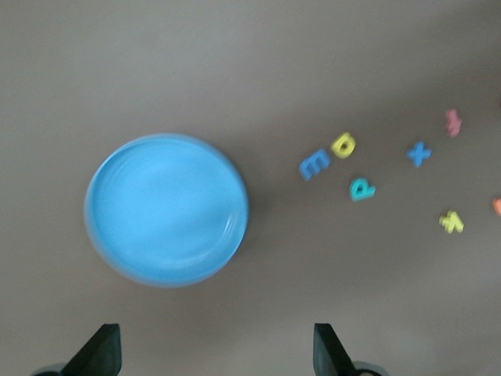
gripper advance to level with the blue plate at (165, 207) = 27 centimeters
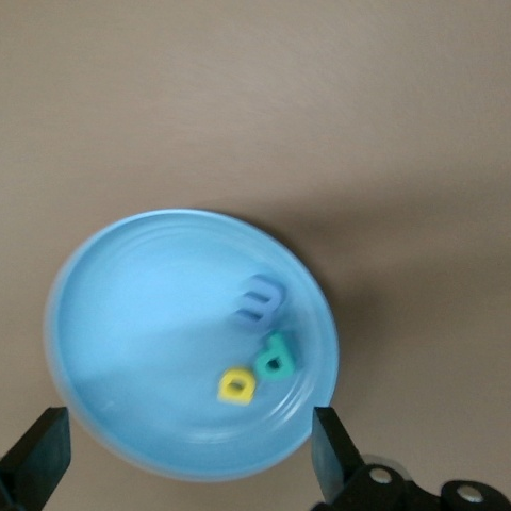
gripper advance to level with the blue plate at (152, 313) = 13 centimeters
